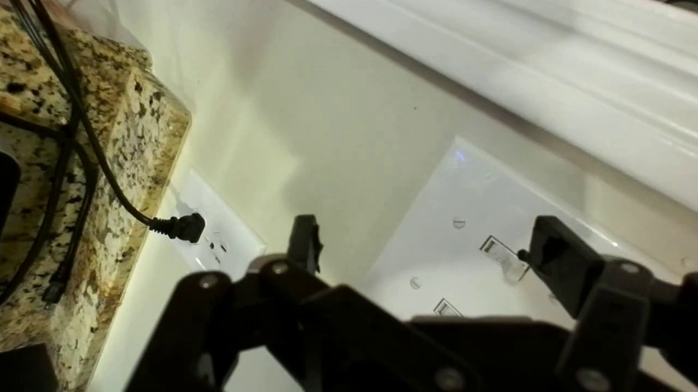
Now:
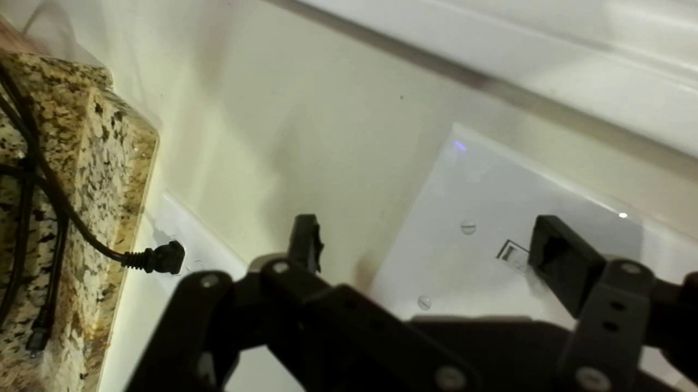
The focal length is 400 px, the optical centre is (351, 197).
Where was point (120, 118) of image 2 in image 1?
[158, 98]
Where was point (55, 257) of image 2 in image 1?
[79, 218]
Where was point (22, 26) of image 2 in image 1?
[67, 1]
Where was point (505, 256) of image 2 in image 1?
[486, 248]
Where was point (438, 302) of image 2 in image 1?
[428, 285]
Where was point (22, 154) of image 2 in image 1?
[64, 121]
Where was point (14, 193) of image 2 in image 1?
[53, 154]
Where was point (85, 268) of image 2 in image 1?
[107, 230]
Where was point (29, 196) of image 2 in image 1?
[66, 159]
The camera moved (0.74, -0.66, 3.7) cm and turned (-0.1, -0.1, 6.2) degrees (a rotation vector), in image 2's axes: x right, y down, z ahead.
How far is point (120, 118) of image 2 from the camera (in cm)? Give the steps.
Match in image 1: (158, 98)
Lens distortion: small
With the camera's turn undone = (158, 98) rotated by (0.1, 0.1, -6.2) degrees = (149, 119)
Parallax in x = 149 - 120 = 29 px
Pixels from centre = 149 - 351 = -202 px
Depth = (focal length * move right - pixels from centre * move ahead) / parallax = (400 * 0.74 - (-202) * 3.7) / 29 = (296 - (-747.4)) / 29 = 1043.4 / 29 = 36.0 cm
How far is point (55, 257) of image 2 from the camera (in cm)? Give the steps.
Match in image 1: (79, 218)
Lens distortion: small
With the camera's turn undone = (79, 218) rotated by (0.1, 0.1, -6.2) degrees = (84, 246)
Parallax in x = 84 - 55 = 29 px
Pixels from centre = 84 - 351 = -267 px
Depth = (focal length * move right - pixels from centre * move ahead) / parallax = (400 * 0.74 - (-267) * 3.7) / 29 = (296 - (-987.9)) / 29 = 1283.9 / 29 = 44.3 cm
